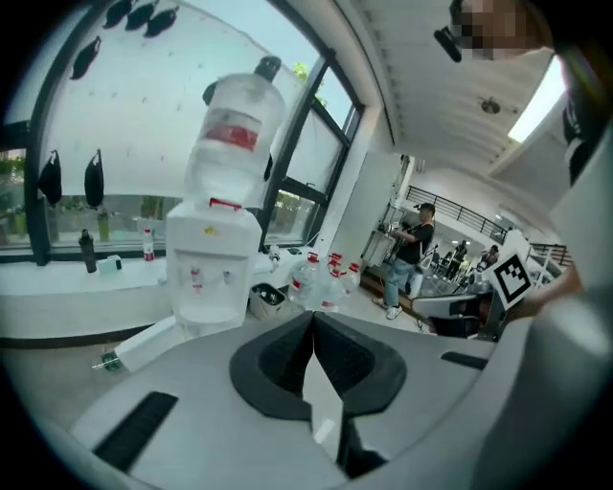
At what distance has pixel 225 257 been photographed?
0.452 m

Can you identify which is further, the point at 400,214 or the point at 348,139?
the point at 400,214

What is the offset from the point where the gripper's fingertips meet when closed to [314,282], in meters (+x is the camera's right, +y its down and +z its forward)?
(0.044, 0.306, 1.193)

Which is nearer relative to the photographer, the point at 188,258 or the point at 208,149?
the point at 208,149

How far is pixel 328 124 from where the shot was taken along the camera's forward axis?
4.265ft

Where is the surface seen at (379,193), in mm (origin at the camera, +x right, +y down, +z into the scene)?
(828, -589, 1548)

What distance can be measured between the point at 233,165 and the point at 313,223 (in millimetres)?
1671

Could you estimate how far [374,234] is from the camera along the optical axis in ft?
5.981

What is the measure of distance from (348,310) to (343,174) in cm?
169.6

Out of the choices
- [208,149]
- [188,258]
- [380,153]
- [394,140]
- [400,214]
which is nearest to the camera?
[208,149]

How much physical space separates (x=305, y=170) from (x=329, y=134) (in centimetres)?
56.5

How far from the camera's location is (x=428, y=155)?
79.70 inches

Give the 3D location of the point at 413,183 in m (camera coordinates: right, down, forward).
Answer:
(5.452, -3.183, 6.295)

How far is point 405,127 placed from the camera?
186.7 centimetres

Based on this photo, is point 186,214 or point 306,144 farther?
point 306,144

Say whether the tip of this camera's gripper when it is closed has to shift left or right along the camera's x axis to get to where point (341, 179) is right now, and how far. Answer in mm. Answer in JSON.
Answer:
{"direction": "right", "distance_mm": 416}

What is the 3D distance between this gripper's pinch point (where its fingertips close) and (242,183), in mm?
465

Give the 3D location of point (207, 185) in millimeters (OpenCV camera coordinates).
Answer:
(-313, -181, 375)

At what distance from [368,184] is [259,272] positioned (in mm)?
1550

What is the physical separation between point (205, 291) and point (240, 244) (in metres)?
0.262

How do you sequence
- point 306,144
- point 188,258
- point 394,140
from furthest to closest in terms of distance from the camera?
point 394,140, point 306,144, point 188,258

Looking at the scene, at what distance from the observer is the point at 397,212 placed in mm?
1920

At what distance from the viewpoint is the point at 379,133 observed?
1.664 meters

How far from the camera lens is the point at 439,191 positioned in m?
5.578

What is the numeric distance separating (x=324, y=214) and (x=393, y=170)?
102.1 centimetres

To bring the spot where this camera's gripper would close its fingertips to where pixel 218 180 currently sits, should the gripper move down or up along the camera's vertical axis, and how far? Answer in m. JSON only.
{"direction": "up", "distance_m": 0.248}

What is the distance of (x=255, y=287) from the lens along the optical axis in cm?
111.4
